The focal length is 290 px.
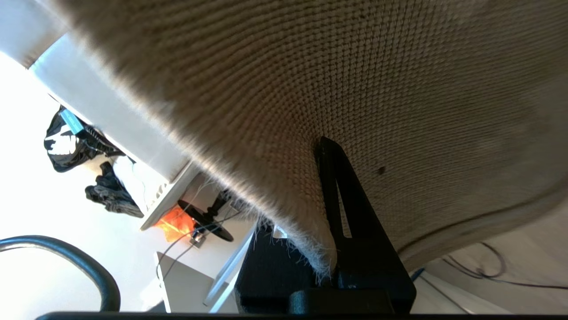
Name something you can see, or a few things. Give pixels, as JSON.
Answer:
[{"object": "coarse weave", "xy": [355, 89]}]

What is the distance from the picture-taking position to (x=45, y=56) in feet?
3.847

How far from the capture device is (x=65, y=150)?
162.5cm

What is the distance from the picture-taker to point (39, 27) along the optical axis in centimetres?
117.2

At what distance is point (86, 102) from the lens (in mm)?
1204

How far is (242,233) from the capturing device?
79.53 inches

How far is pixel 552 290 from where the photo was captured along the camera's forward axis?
71.1 cm

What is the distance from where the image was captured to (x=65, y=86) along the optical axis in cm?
118.6
